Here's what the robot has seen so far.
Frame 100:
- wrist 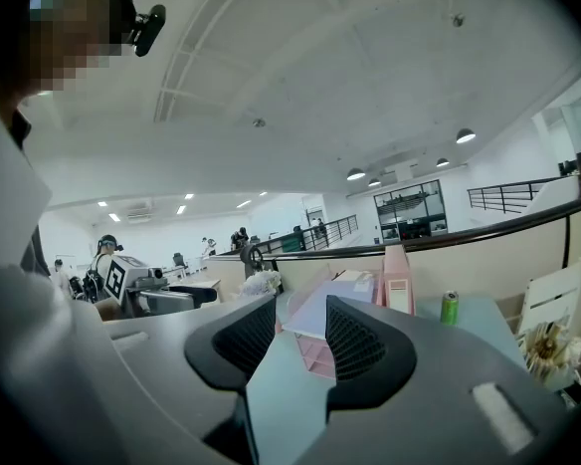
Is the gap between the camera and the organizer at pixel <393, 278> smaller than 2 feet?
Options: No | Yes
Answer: Yes
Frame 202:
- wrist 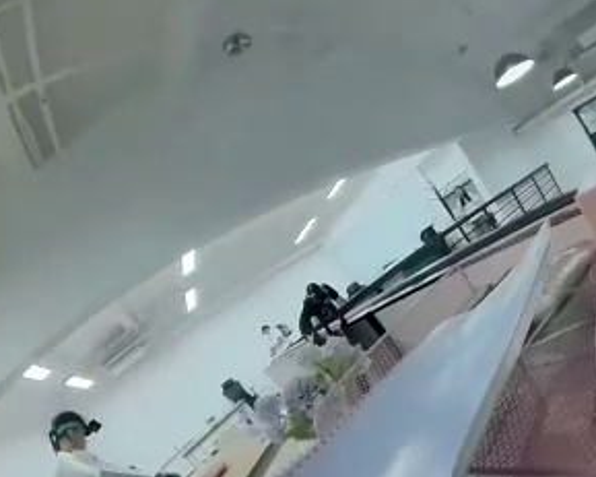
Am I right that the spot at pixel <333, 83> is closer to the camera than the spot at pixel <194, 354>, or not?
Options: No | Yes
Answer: Yes
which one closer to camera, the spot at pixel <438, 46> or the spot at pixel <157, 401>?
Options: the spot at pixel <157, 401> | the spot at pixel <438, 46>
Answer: the spot at pixel <438, 46>
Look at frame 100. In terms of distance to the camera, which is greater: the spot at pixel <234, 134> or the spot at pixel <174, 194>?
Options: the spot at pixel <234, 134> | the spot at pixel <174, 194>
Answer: the spot at pixel <234, 134>
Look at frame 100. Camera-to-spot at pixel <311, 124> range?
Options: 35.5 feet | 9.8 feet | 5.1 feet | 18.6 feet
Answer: 9.8 feet
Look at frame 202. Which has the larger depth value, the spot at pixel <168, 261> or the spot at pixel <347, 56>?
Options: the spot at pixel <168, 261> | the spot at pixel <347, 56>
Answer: the spot at pixel <347, 56>
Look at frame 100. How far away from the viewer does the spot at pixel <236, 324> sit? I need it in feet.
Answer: 0.2 feet
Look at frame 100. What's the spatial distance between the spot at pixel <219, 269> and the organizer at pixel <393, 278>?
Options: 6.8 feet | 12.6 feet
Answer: 6.8 feet
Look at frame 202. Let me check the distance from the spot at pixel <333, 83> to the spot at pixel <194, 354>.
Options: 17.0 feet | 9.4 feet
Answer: 17.0 feet
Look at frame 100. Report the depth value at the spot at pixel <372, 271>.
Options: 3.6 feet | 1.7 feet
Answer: 1.7 feet
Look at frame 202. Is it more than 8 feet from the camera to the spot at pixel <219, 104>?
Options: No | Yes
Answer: Yes
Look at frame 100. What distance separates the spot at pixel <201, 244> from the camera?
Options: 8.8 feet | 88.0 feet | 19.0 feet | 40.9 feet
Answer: 19.0 feet
